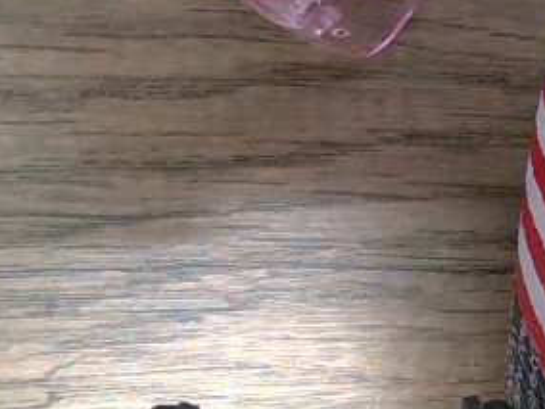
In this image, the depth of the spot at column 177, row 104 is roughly 5 inches.
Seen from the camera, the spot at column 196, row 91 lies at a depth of 5 inches.
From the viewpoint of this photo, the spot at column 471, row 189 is 5 inches away.
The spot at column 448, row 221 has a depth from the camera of 5 inches.
